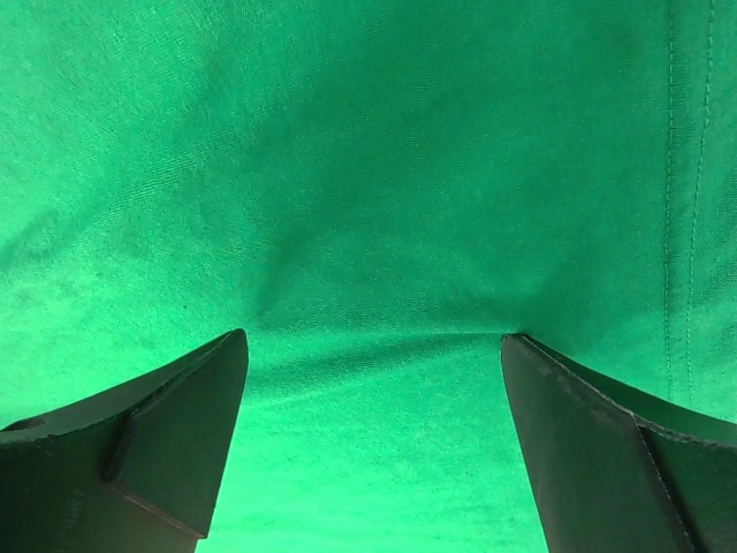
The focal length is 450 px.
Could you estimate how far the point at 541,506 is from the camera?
114 millimetres

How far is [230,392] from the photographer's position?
131 millimetres

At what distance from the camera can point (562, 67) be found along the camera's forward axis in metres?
0.09

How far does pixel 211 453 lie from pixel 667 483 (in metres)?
0.10

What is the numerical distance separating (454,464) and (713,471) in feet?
0.54

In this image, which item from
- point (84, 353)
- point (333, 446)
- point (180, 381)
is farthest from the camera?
point (333, 446)

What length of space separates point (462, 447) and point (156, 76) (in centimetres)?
17.7

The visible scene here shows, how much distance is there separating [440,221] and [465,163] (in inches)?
0.71

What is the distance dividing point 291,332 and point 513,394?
77 millimetres

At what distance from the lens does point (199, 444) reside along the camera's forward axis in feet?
0.35

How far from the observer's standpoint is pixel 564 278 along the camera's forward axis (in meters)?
0.13

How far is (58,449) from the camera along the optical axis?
0.06 m

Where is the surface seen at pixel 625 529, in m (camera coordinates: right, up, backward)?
(0.042, -0.041, -0.075)

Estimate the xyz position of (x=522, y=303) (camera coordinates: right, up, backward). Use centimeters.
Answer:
(4.4, -0.6, -13.9)

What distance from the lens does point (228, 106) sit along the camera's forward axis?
10.8 centimetres

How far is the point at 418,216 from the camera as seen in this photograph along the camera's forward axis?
12.3cm

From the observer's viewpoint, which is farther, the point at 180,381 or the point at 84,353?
the point at 84,353

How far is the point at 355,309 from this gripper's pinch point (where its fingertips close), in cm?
1.1

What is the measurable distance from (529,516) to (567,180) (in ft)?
0.65

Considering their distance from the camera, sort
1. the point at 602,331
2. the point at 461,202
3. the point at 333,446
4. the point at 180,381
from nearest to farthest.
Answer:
the point at 180,381 → the point at 461,202 → the point at 602,331 → the point at 333,446

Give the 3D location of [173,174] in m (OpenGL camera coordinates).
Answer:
(-0.056, 0.030, -0.124)

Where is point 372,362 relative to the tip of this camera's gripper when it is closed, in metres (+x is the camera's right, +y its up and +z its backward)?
(-0.001, -0.011, -0.017)

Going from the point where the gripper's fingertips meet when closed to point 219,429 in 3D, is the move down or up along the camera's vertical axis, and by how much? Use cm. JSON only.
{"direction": "down", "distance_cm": 2.1}

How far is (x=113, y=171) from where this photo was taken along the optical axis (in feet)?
0.41

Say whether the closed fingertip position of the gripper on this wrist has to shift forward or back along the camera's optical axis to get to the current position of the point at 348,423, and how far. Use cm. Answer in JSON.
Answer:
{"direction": "forward", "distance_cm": 4.7}

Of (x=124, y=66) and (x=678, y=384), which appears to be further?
(x=678, y=384)
